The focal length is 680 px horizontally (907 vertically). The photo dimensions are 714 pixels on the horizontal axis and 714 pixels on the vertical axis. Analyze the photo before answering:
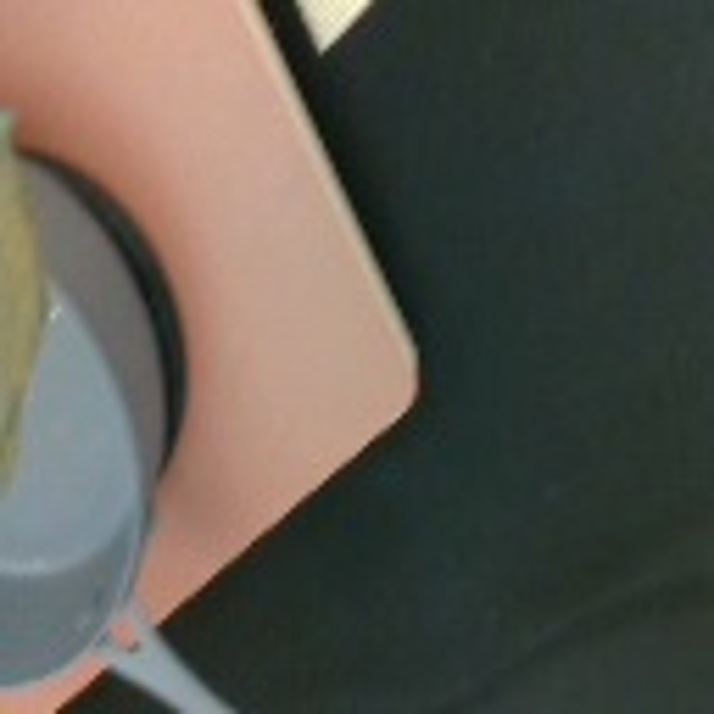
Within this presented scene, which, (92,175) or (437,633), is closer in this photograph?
(92,175)

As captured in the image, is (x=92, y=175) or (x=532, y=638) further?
(x=532, y=638)

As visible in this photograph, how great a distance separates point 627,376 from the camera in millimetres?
268

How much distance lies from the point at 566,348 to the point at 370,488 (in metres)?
0.089

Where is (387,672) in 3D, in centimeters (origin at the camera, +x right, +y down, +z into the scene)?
(1.5, 10.7, 31.5)

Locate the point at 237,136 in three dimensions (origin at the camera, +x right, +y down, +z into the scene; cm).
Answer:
(-3.8, -5.4, 21.6)

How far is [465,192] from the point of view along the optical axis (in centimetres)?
24.6

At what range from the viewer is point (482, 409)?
0.898 feet

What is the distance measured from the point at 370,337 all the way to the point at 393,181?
0.145ft

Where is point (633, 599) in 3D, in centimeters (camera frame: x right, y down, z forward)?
(12.1, 7.7, 29.9)

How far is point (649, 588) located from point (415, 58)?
19.6cm

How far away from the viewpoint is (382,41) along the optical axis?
231 millimetres

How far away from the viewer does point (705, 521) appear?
0.287 m

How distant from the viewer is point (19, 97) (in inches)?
8.53

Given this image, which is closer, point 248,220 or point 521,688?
point 248,220

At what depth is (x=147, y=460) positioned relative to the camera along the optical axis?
0.220m

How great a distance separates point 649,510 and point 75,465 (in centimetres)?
22.9

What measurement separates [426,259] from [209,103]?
89mm

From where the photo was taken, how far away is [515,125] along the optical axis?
23.9 centimetres

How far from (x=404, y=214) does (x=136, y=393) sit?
10.5 centimetres

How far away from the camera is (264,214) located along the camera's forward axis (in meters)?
0.224
